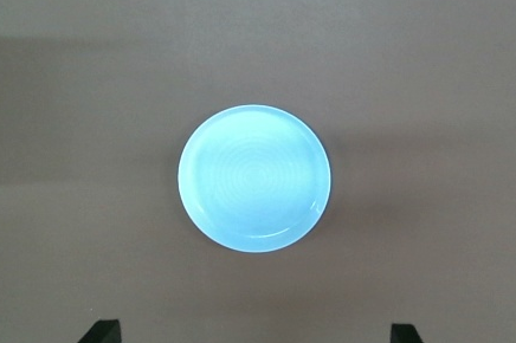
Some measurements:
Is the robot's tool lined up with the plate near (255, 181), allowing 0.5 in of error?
No.
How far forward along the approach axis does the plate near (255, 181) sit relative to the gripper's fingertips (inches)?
The plate near (255, 181): 16.0 in.
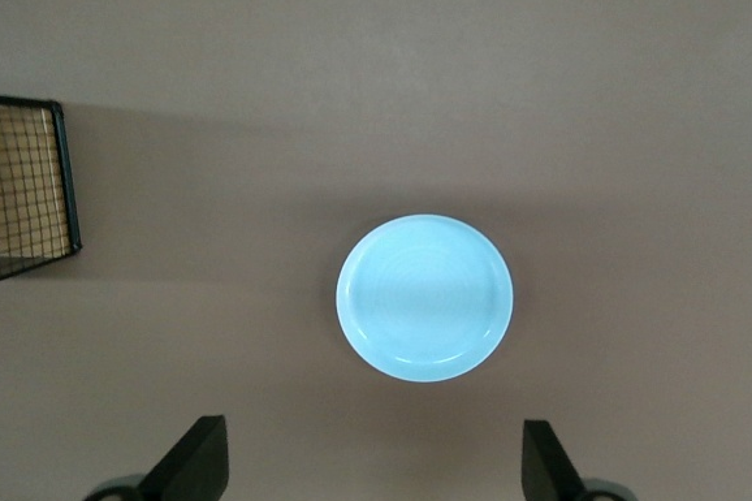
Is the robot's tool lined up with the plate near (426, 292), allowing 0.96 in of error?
No.
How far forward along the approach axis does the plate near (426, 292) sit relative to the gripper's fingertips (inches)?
The plate near (426, 292): 14.7 in.
